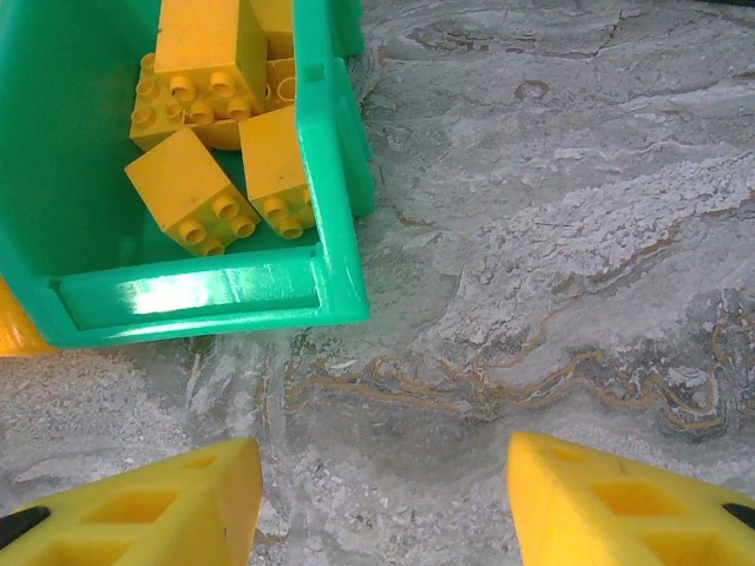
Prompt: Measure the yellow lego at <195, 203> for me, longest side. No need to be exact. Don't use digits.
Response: Five centimetres.

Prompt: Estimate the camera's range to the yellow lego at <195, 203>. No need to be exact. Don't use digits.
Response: Seventeen centimetres.

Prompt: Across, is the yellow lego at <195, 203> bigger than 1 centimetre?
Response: Yes.

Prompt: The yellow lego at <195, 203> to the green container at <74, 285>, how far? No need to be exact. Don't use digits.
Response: Five centimetres.

